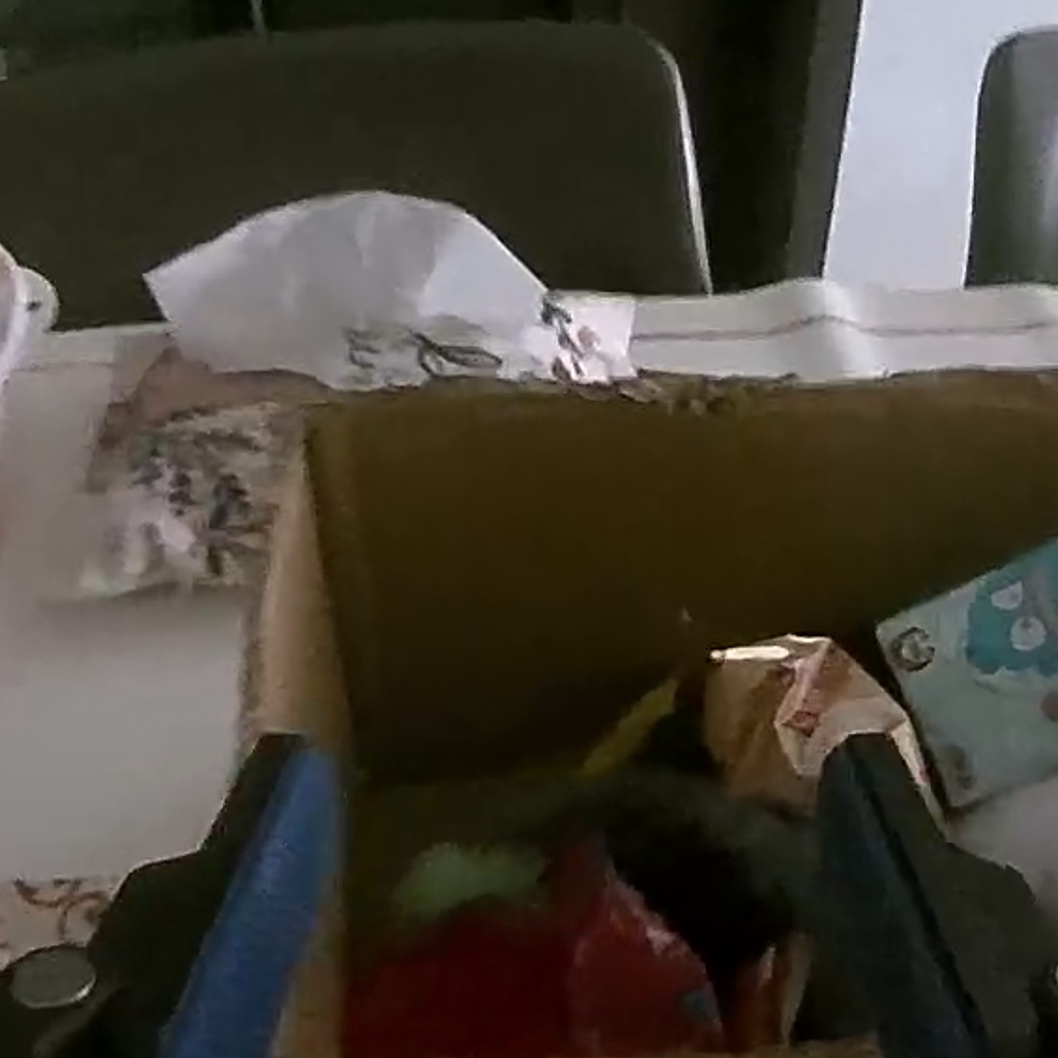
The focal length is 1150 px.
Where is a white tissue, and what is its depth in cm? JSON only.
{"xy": [352, 289], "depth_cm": 38.7}
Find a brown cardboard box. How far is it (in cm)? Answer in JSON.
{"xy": [497, 568], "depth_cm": 26.9}
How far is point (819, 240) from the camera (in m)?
1.493
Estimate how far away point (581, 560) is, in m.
0.270
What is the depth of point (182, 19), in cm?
128.8
